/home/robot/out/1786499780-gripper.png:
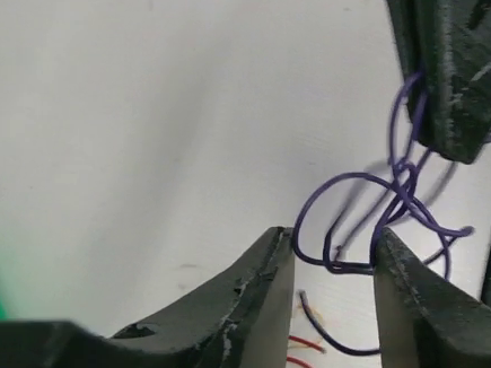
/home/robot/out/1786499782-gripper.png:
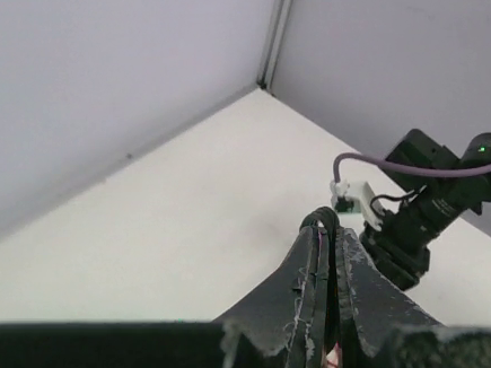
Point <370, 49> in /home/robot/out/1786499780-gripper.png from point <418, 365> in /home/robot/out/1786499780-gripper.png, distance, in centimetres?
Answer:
39.7 centimetres
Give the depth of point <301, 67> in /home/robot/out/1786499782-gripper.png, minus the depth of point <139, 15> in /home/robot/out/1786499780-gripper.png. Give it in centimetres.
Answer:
56.3 centimetres
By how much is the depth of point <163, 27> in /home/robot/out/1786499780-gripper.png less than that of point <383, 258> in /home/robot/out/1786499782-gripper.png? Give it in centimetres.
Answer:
17.6 centimetres
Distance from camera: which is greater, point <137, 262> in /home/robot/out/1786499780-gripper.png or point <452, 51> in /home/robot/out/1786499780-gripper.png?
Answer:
point <137, 262> in /home/robot/out/1786499780-gripper.png
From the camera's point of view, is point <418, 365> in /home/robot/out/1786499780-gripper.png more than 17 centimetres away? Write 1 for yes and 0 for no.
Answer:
0
